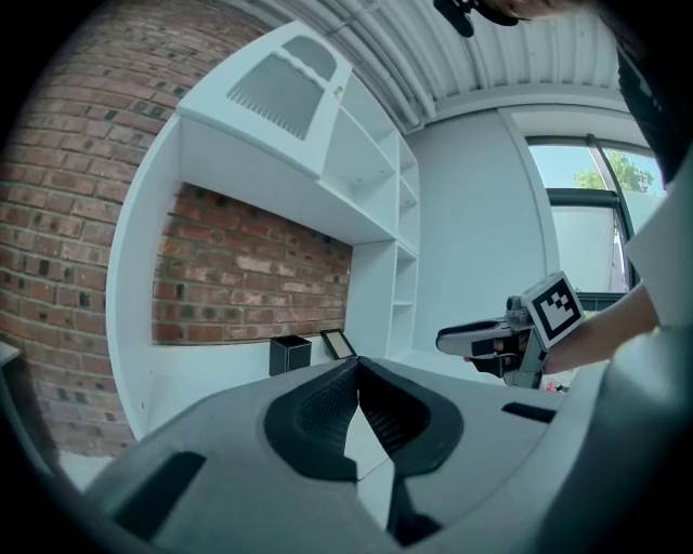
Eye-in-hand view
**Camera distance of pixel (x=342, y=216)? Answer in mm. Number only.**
489

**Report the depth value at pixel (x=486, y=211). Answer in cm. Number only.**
84

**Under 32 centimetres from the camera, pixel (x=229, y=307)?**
no

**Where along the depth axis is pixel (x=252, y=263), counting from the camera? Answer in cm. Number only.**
50

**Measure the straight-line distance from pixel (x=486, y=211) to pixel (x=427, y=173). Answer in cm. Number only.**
57

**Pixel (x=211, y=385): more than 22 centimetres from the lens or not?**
yes

